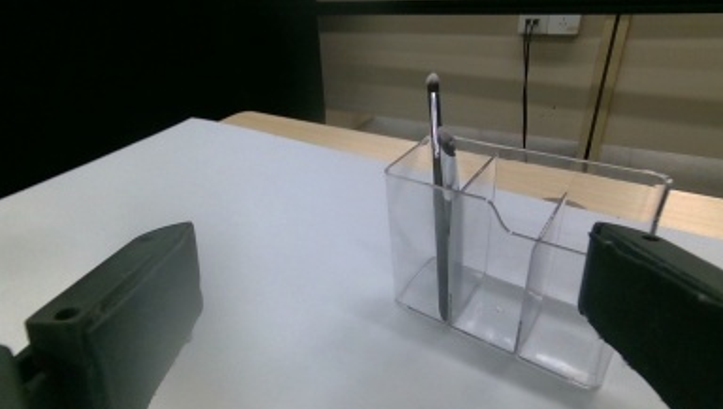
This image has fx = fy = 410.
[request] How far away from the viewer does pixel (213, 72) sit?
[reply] roughly 104.0 centimetres
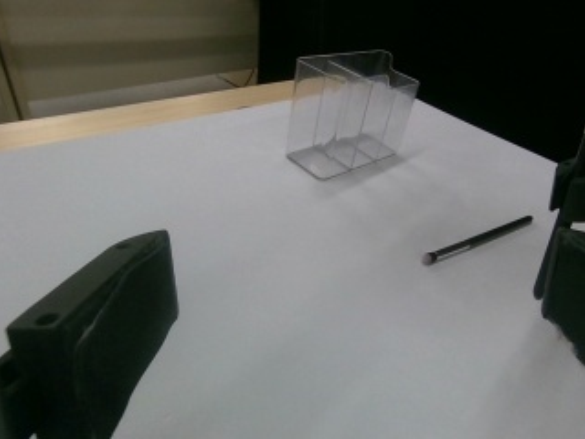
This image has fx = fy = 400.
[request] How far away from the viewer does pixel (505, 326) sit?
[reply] roughly 26.9 centimetres
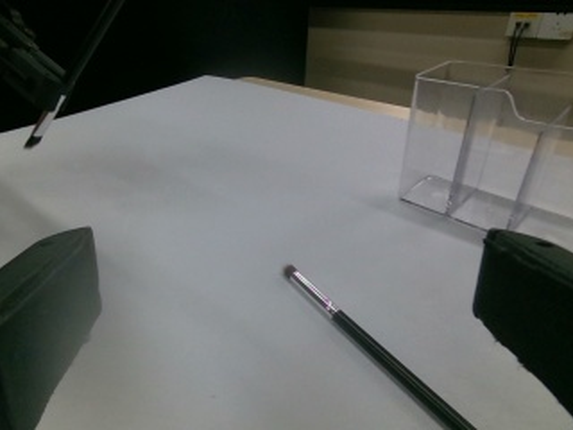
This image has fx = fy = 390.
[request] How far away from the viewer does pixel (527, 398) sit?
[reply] roughly 18.8 centimetres
